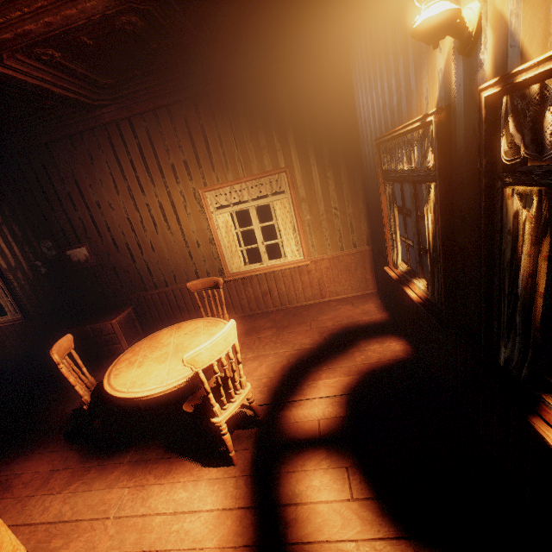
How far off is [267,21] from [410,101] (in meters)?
2.02

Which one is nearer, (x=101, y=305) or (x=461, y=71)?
(x=461, y=71)

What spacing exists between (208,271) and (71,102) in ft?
10.2

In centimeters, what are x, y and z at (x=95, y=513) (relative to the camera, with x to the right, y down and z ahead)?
(-155, 204, 237)

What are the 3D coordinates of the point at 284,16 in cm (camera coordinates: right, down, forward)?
(9, -291, 310)

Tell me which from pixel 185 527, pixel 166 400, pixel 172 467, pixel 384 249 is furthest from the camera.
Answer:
pixel 384 249

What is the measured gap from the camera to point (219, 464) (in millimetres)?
2527

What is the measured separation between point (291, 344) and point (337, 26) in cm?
433

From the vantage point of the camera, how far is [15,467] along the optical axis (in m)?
3.09

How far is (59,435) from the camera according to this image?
3.41 m

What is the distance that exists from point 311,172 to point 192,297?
316cm

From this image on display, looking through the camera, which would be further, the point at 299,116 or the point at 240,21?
the point at 299,116

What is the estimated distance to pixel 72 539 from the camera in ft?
7.26

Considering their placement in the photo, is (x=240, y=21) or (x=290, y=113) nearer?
(x=240, y=21)

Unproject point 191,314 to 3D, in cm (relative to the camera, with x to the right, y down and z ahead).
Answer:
(-167, 76, 548)

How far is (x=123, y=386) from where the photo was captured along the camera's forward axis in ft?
8.62

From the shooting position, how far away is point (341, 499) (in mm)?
2025

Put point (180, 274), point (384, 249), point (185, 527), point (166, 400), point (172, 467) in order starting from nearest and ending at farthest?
point (185, 527)
point (172, 467)
point (166, 400)
point (384, 249)
point (180, 274)

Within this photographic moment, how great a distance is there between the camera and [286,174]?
4.45 metres

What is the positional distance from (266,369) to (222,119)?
3811mm

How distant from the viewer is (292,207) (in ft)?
15.2

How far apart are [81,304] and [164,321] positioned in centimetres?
175

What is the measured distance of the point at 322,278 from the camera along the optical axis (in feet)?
16.5
